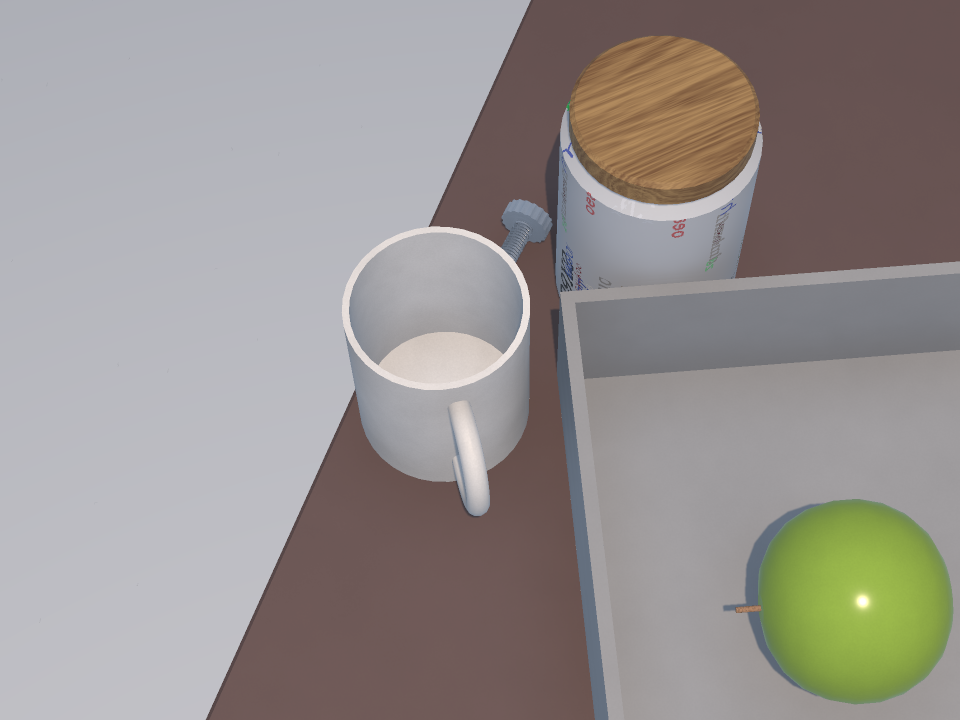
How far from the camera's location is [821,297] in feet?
2.45

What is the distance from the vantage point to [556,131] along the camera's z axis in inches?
34.18

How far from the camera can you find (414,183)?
160.5 centimetres

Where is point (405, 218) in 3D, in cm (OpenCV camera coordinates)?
(-6.9, -13.2, 158.7)

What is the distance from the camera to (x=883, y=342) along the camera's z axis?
2.586ft

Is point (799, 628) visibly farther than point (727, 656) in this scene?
No

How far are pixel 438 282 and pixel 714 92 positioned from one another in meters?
0.15

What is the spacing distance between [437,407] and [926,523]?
22.8cm

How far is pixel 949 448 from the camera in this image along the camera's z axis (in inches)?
30.58

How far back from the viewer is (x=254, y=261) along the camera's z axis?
1.57 m

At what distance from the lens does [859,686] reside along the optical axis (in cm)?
67.1

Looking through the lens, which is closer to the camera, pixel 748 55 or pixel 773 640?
pixel 773 640

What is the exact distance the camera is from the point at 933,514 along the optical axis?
0.76 metres

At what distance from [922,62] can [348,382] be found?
2.406 feet

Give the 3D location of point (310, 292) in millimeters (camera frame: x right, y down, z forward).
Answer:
(-154, -61, 1552)

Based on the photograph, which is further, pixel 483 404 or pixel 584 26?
pixel 584 26

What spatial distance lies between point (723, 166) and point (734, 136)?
16 mm
